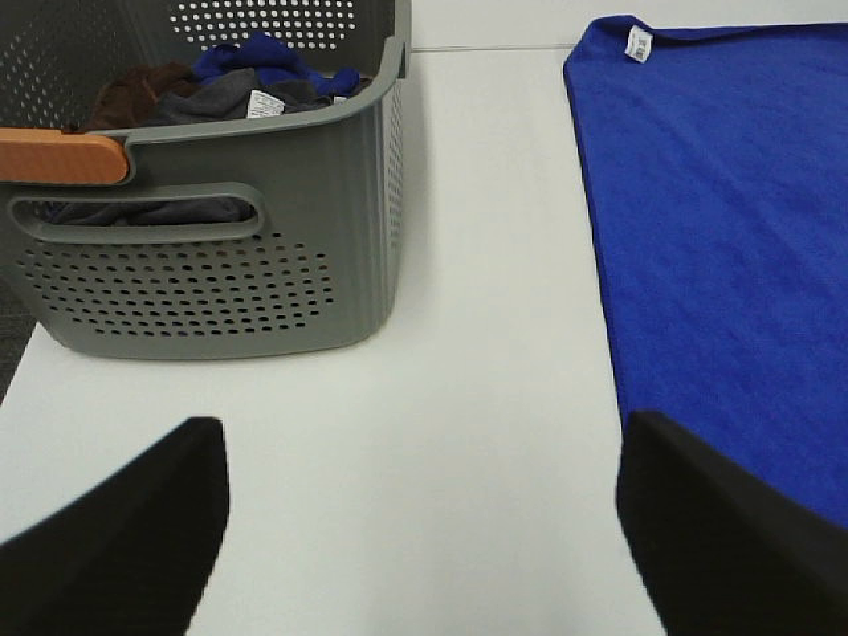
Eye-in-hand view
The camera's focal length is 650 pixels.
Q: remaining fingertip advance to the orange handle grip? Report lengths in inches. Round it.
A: 7
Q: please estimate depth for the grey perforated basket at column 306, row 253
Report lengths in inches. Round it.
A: 14
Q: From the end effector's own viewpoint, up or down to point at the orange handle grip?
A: up
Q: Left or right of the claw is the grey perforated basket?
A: left
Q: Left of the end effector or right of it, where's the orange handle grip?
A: left
